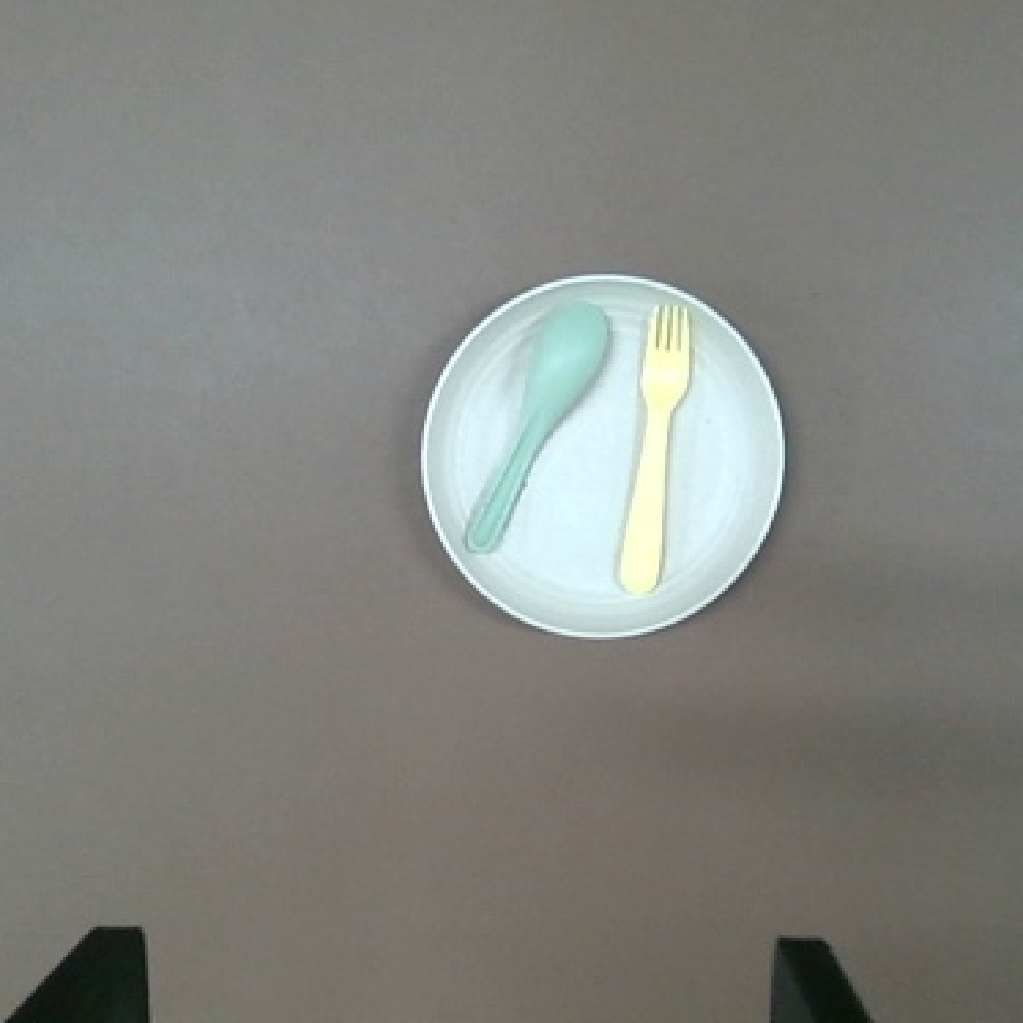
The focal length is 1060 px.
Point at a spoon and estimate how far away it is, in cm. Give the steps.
Pixel: (537, 422)
Opposite edges: (501, 542), (585, 301)
Apparent size = sqrt((585 - 501)^2 + (542 - 301)^2) = 255 px
Actual size ≈ 14.1 cm
Distance = focal length * actual size / apparent size = 1060 * 14.1 / 255 = 58.6 cm
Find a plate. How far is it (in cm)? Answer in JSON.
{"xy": [586, 526], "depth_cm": 60.9}
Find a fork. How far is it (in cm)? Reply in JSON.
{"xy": [652, 477], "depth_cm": 59.6}
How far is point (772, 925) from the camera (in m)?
0.645
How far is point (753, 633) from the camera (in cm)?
61.9
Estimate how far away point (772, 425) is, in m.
0.583
